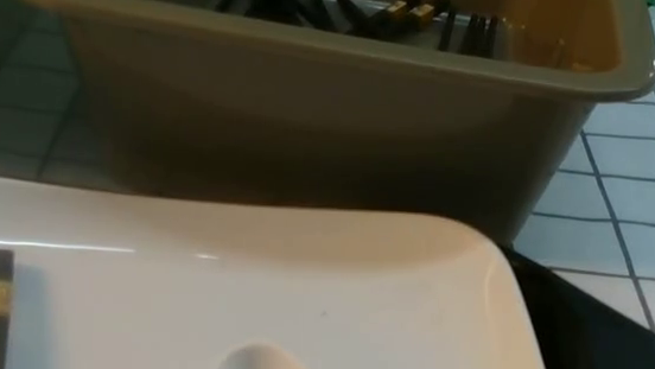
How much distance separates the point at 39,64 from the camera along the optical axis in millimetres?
497

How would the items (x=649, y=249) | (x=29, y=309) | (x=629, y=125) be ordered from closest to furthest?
(x=29, y=309) → (x=649, y=249) → (x=629, y=125)

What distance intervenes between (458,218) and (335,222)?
56 millimetres

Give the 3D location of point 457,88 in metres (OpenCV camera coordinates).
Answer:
(0.042, -0.031, 0.353)

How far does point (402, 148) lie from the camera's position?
1.252 ft

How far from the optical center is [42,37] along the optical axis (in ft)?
1.707

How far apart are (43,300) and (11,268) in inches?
0.64

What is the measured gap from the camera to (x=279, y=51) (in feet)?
1.147

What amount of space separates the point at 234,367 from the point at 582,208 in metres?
0.186

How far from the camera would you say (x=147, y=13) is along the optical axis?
35.2cm

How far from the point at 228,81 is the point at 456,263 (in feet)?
0.327

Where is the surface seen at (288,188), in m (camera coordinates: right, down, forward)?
(-0.015, 0.001, 0.408)

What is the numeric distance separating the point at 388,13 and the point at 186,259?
0.252m

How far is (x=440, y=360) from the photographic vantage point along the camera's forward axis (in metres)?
0.335

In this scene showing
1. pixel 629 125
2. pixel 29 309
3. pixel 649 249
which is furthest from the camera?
pixel 629 125

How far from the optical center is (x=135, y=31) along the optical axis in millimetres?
360

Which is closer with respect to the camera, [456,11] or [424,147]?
[424,147]

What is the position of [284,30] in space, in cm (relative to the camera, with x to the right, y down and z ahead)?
(-1.4, -5.0, 35.3)

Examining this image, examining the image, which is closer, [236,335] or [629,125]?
[236,335]

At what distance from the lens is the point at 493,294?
355mm

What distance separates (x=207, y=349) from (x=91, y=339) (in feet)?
0.114

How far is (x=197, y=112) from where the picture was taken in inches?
15.16

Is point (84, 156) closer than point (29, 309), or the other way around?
point (29, 309)
